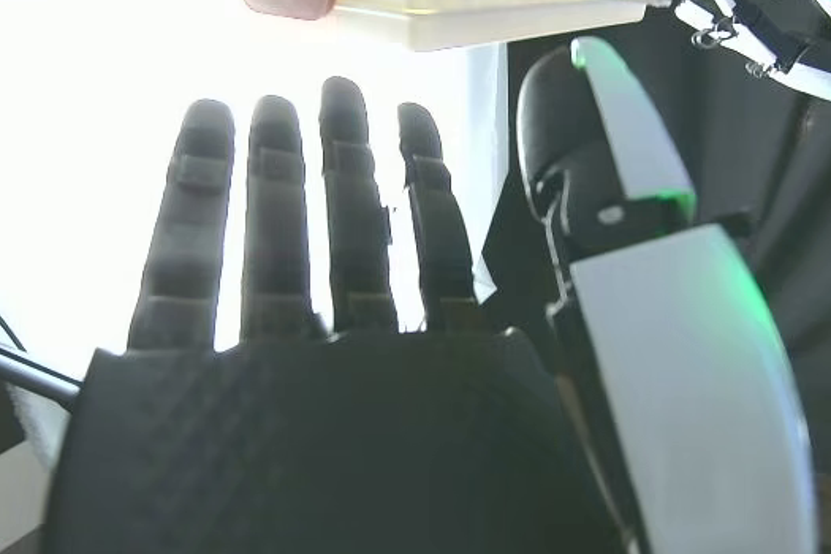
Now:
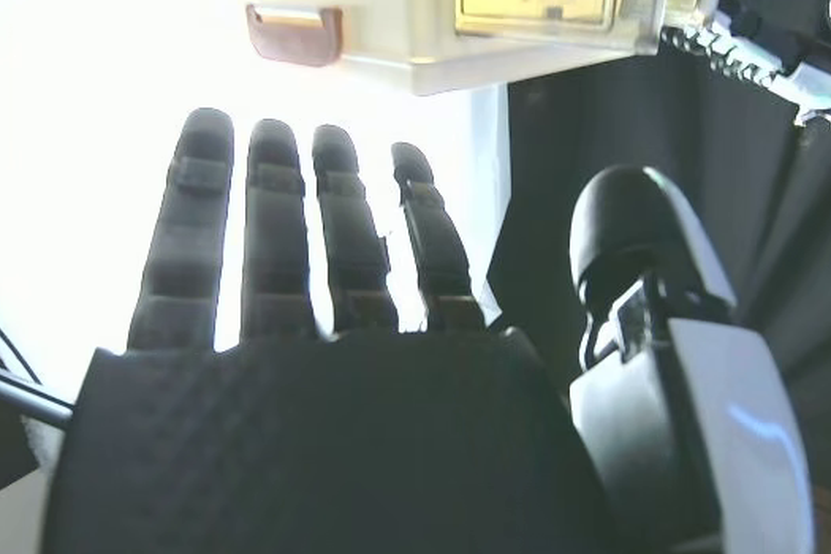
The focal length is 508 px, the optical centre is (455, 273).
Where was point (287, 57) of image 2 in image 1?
[278, 9]
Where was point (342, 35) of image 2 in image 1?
out of view
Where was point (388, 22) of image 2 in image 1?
out of view
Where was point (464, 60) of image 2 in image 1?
[465, 14]
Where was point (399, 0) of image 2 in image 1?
out of view
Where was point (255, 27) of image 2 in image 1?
out of view
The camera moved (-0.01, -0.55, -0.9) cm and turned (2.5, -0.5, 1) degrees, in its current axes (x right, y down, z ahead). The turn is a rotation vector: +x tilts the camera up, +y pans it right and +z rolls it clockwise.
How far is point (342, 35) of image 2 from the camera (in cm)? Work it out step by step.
Match in image 1: out of view, so can't triangulate
Depth by eye ≈ 23.4 cm
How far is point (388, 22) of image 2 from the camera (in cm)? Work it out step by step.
Match in image 1: out of view, so can't triangulate
Depth by eye ≈ 21.8 cm
